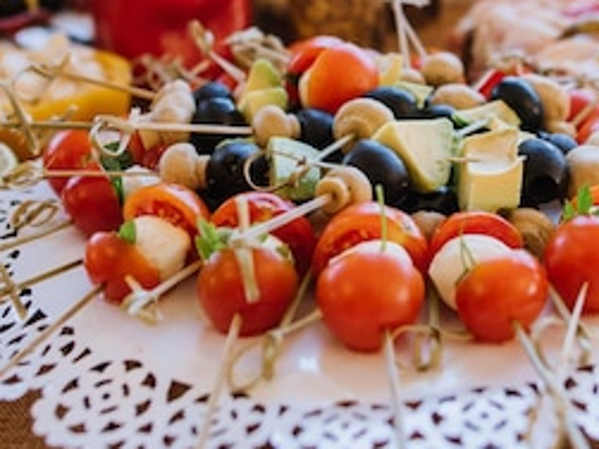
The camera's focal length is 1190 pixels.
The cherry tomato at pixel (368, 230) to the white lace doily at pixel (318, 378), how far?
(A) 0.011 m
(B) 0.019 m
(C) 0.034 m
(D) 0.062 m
(D)
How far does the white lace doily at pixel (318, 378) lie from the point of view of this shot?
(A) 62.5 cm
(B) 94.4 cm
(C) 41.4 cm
(C)
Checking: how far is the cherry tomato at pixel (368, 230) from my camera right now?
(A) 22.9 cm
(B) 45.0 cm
(B)
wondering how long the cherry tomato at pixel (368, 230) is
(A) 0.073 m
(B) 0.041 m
(B)
